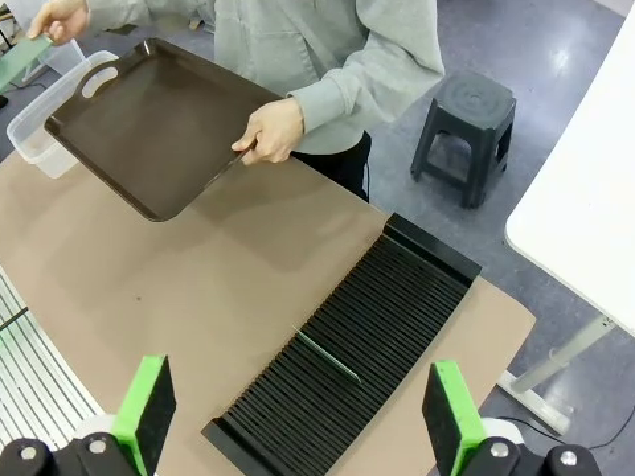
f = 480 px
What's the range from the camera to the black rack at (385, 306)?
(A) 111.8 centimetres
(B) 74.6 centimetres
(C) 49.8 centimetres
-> (B) 74.6 centimetres
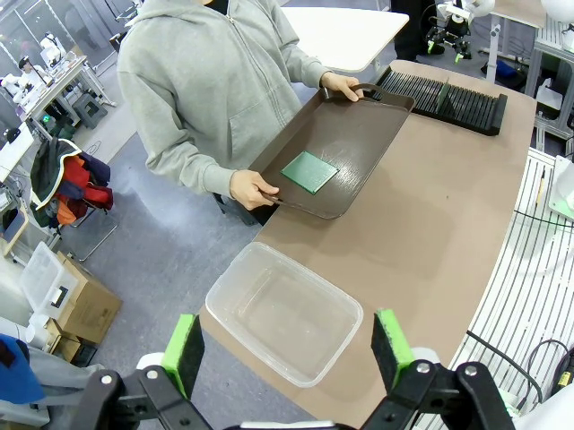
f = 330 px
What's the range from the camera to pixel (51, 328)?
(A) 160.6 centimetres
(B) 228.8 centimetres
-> (A) 160.6 centimetres
